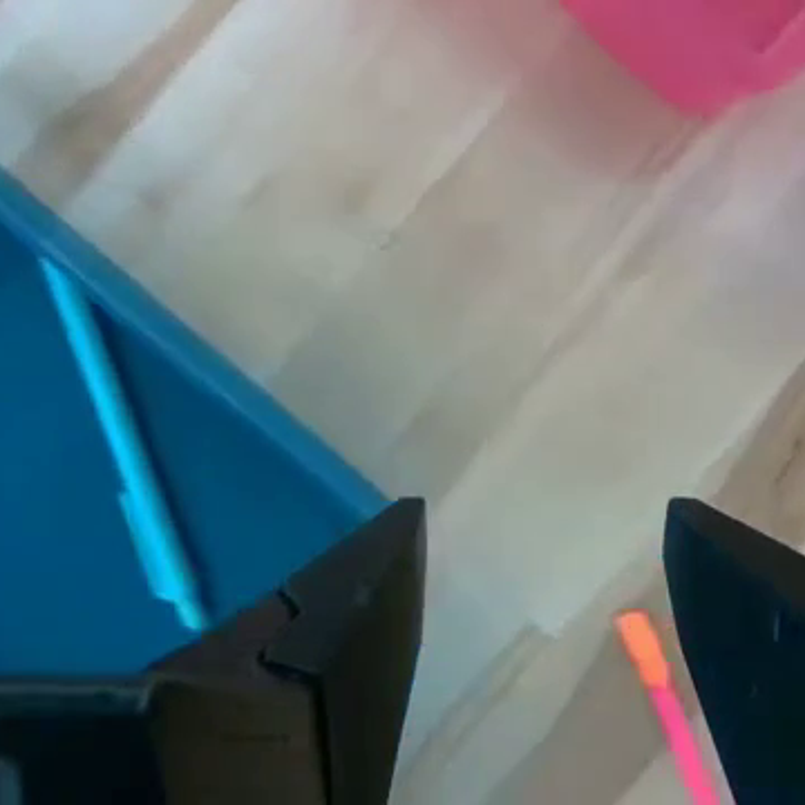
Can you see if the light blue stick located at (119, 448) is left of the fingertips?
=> yes
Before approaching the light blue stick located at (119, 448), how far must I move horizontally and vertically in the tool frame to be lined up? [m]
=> 0.133 m to the left / 0.038 m down
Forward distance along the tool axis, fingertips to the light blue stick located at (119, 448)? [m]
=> 0.122 m
